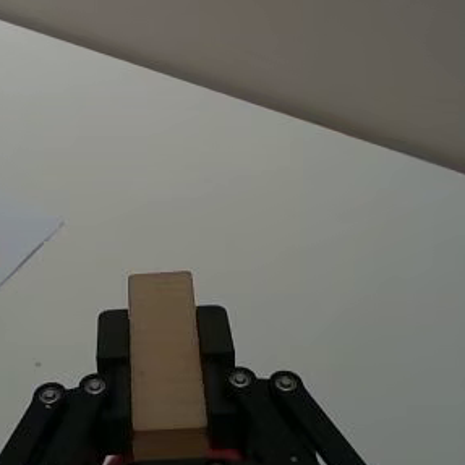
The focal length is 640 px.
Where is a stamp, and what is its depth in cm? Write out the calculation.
Location: (161, 360)
Edges: (130, 367), (202, 363)
Span in the image = √((202 − 130)² + (367 − 363)²) = 72 px
Physical span ≈ 1.7 cm
Distance = focal length × physical span / span in the image = 640 × 1.7 / 72 = 15.1 cm
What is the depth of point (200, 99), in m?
0.40
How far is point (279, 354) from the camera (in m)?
0.26
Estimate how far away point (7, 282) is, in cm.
27.3
